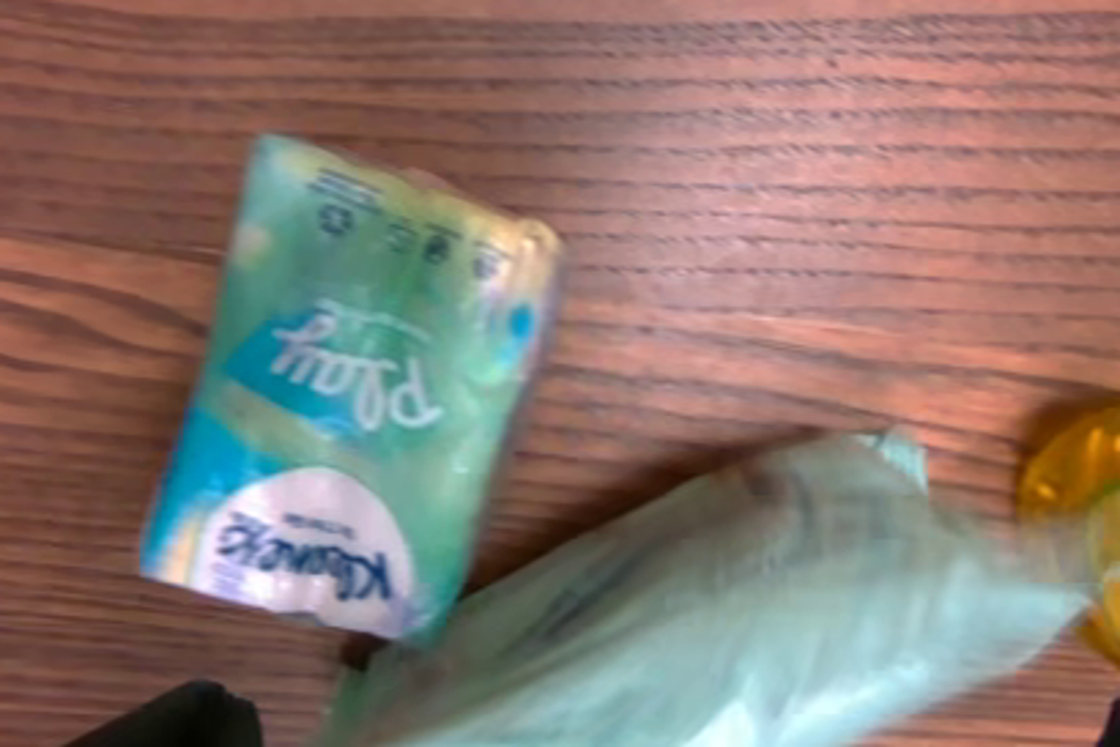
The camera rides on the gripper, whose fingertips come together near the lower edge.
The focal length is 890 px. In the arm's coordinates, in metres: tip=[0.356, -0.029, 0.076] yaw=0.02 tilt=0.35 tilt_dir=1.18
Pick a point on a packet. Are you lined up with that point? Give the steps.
Packet: pixel (387, 283)
Spot straight below the gripper: (606, 543)
Offset right in the image ≈ -0.036 m
Offset up in the image ≈ 0.049 m
Image right, in the arm's axes = (cos(yaw), sin(yaw)) = (cos(0.02), sin(0.02)) = (1.000, 0.020)
Image up, in the arm's axes = (-sin(yaw), cos(yaw)) = (-0.020, 1.000)
Move = offset right × image right + offset up × image up = -0.036 × (1.000, 0.020) + 0.049 × (-0.020, 1.000) = (-0.037, 0.048) m
Goal = tip + move = (0.356, -0.029) + (-0.037, 0.048) = (0.319, 0.019) m
Distance to move = √((-0.037)² + 0.048²) = 0.061 m
Lined up (within 0.02 m)? 0.061 ≥ 0.02, so no
